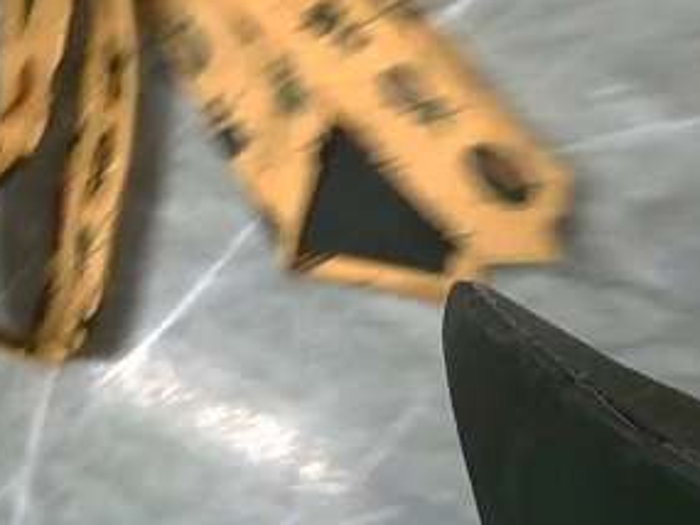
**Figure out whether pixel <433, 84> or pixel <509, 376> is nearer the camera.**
pixel <509, 376>

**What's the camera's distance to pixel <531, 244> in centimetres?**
27.2

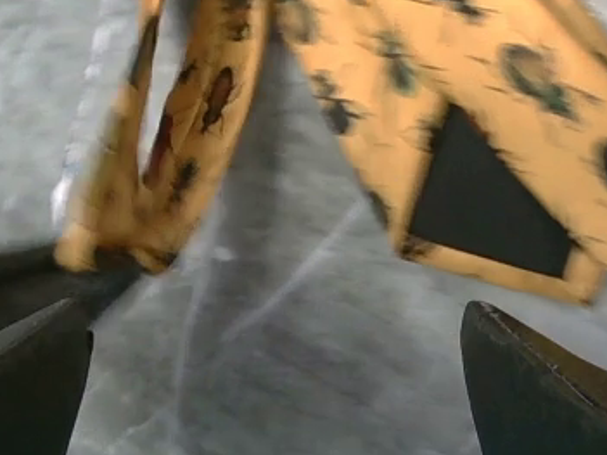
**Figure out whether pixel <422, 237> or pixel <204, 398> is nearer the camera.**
pixel <422, 237>

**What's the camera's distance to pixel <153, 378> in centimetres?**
27.4

